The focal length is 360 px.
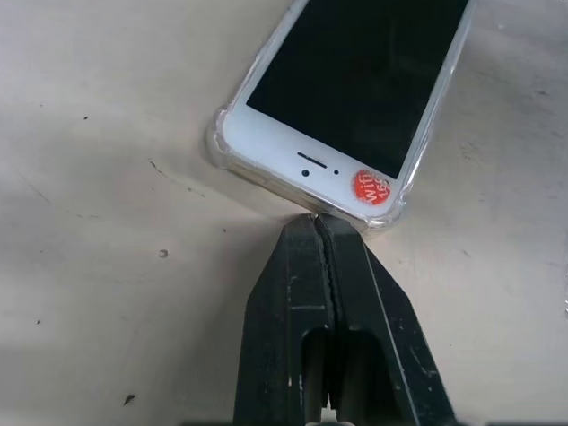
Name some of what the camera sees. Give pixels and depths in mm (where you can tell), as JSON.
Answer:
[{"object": "small round orange sticker", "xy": [371, 187], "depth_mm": 102}, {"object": "clear plastic phone case", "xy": [222, 152]}]

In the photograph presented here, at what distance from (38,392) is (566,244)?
6.14 inches

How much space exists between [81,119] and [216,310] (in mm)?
71

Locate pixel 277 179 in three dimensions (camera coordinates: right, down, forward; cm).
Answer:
(-0.2, -0.9, 10.1)

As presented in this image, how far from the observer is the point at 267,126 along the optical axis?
0.104 m

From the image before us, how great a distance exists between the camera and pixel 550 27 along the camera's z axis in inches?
5.88

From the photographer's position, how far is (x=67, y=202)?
98 millimetres

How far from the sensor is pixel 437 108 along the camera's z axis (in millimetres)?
115

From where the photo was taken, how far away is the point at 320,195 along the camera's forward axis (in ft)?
0.327

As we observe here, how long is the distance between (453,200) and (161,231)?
90 millimetres

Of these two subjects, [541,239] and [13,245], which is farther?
[541,239]

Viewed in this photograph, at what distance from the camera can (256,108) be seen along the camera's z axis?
106mm

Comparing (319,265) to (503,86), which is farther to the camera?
(503,86)

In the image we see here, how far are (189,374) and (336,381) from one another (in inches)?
1.59

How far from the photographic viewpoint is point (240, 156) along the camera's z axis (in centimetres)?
10.1

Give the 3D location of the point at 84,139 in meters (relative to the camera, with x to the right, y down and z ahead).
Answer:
(-0.059, -0.022, 0.104)

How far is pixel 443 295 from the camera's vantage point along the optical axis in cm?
10.2

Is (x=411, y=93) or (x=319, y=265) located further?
(x=411, y=93)
